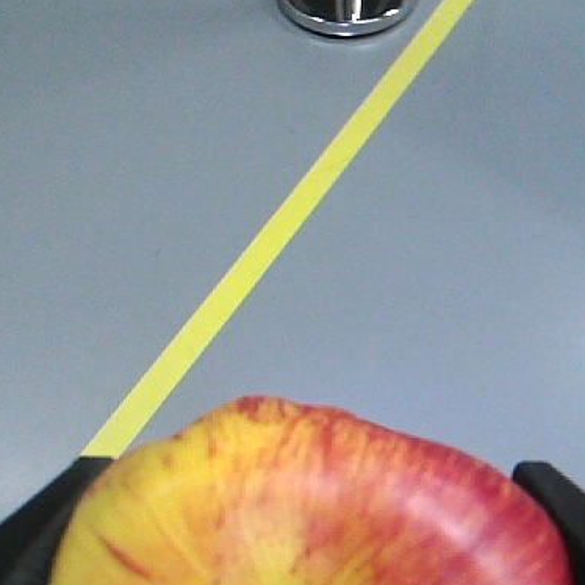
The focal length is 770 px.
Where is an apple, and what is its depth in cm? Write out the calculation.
Location: (285, 562)
Opposite edges: (55, 559), (567, 559)
Size in pixels = 567 - 55 = 512 px
Physical size ~ 6.1 cm
Depth = focal length * physical size / size in pixels = 770 * 6.1 / 512 = 9.2 cm
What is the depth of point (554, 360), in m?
1.265
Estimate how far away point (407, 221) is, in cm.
141.5
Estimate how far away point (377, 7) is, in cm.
164.4
